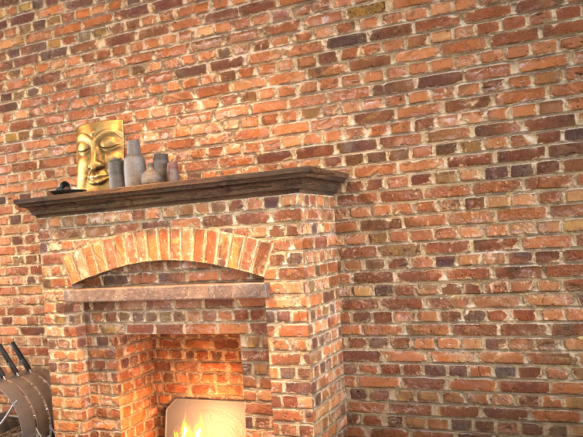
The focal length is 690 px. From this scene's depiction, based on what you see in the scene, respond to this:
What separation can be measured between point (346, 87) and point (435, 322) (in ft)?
4.77

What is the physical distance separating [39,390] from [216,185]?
7.04 ft

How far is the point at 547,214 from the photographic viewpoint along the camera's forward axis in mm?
3670

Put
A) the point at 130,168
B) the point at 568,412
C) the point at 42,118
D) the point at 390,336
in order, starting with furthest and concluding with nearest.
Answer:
the point at 42,118 → the point at 130,168 → the point at 390,336 → the point at 568,412

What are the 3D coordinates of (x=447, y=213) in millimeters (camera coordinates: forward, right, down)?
(3867, 860, -22)

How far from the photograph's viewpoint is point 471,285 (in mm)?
3813

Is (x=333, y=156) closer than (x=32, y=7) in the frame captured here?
Yes

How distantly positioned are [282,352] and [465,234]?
3.91 feet

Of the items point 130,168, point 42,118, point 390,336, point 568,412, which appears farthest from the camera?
point 42,118

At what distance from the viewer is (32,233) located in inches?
198

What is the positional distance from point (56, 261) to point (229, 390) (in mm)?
1378

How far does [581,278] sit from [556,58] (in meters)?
1.13

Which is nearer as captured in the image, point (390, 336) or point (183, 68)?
point (390, 336)

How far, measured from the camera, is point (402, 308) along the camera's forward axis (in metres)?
3.95

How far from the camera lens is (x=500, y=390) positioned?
3746mm

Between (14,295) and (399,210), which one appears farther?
(14,295)

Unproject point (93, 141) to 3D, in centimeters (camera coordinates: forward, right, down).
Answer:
(468, -136, -52)

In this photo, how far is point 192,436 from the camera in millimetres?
4144

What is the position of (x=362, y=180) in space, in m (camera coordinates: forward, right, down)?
(4.05, 0.41, -0.22)

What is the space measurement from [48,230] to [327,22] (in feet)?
6.99

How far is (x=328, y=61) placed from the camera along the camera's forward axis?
4140 mm

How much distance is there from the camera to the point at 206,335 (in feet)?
14.5

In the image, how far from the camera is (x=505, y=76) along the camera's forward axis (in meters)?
3.76
